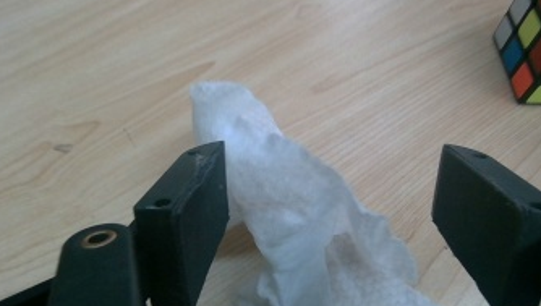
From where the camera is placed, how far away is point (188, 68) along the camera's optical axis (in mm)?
215

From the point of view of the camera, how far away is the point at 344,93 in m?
0.197

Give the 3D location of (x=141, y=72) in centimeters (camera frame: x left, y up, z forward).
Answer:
(7.6, 4.8, 21.6)

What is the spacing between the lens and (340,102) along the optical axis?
194 mm

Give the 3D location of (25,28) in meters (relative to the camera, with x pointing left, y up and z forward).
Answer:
(0.159, 0.081, 0.243)

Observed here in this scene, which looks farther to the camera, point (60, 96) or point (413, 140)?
point (60, 96)

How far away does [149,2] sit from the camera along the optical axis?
24.8 cm

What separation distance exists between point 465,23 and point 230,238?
0.650ft

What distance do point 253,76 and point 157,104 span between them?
0.184ft

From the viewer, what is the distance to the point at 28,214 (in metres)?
0.176

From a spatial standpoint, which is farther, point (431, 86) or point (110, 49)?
point (110, 49)

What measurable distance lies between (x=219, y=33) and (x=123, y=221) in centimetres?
12.9

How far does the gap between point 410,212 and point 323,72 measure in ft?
0.313

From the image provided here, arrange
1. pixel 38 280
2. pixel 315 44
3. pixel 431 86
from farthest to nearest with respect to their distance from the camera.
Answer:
pixel 315 44 > pixel 431 86 > pixel 38 280

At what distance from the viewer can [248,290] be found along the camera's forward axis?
144mm

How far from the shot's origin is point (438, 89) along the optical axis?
0.194 metres

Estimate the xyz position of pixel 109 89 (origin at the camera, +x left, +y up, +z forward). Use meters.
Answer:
(0.093, 0.037, 0.212)

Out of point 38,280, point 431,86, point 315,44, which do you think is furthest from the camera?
point 315,44

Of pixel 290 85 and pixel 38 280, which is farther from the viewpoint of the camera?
pixel 290 85

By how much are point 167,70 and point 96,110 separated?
4.6 centimetres

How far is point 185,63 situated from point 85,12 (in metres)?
0.090

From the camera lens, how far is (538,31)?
0.545 ft

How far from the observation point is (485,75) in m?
0.196
